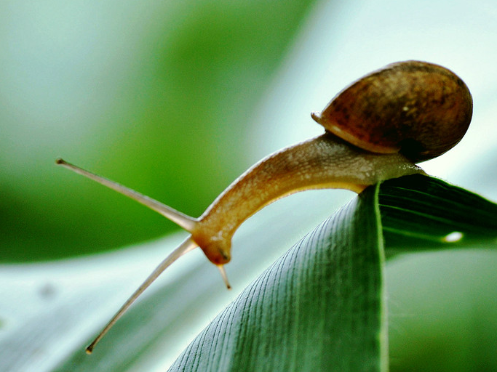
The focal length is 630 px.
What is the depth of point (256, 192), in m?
0.06
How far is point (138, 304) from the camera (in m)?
0.07
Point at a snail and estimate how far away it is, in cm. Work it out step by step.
Location: (329, 159)
Opposite edges: (88, 347), (465, 86)
Size in the image = √((465 − 88)² + (347 − 86)²) = 459 px
Physical size ≈ 3.7 cm
Depth = focal length × physical size ÷ size in the image = 630 × 3.7 ÷ 459 = 5.1 cm
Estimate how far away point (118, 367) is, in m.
0.06
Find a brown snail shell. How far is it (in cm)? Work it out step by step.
Location: (402, 110)
Opposite edges: (313, 117), (471, 104)
Size in the image = √((471 − 313)² + (117 − 104)²) = 159 px
Physical size ≈ 1.2 cm
Depth = focal length × physical size ÷ size in the image = 630 × 1.2 ÷ 159 = 4.8 cm
